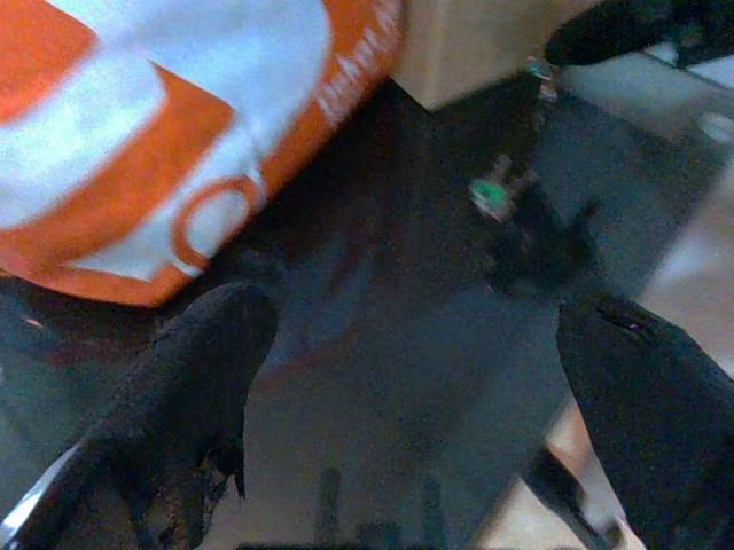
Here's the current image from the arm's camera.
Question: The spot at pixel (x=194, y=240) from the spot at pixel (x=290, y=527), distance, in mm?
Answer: I'd say 157 mm.

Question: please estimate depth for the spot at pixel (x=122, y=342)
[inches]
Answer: The depth is 10.6 in.

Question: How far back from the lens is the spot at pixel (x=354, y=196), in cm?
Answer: Roughly 31.8 cm.

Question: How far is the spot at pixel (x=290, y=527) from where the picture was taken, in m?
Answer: It's 0.226 m away.

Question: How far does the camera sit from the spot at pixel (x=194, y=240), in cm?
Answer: It's 25.8 cm away.

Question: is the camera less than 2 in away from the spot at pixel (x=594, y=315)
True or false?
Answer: False

